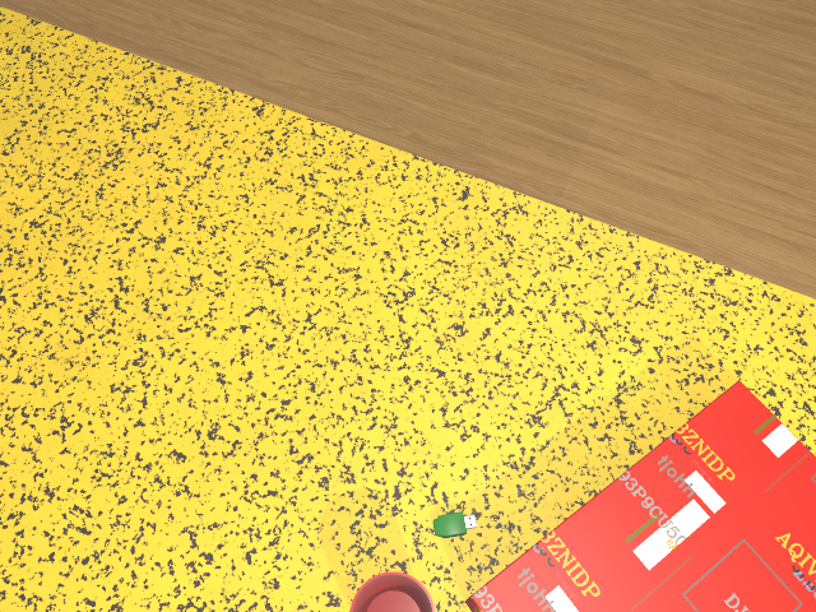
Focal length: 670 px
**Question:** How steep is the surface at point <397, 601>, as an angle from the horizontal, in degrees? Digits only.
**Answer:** 0

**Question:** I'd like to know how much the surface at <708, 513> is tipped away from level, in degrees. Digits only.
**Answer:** 0

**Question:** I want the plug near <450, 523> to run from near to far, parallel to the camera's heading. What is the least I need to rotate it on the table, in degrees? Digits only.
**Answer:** 80

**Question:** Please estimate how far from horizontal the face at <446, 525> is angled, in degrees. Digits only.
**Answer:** 3

